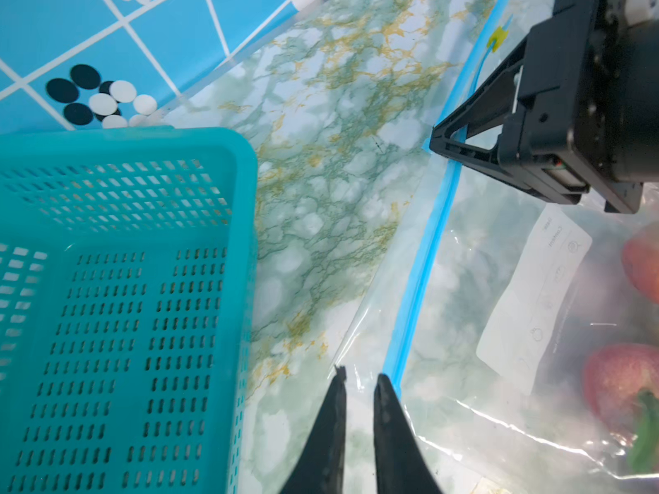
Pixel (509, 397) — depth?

About 21.8 centimeters from the camera.

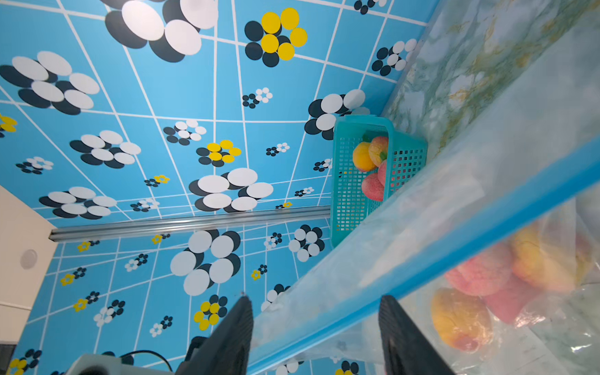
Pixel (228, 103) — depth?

About 49.8 centimeters from the camera.

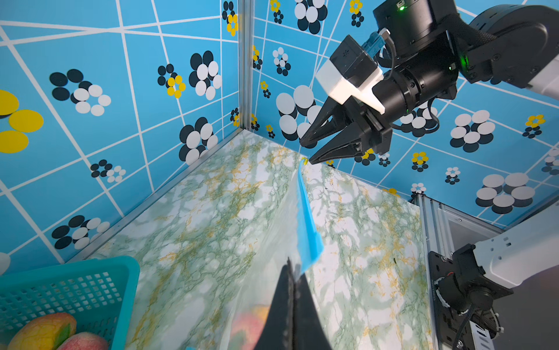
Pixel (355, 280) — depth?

About 46.2 centimeters from the camera.

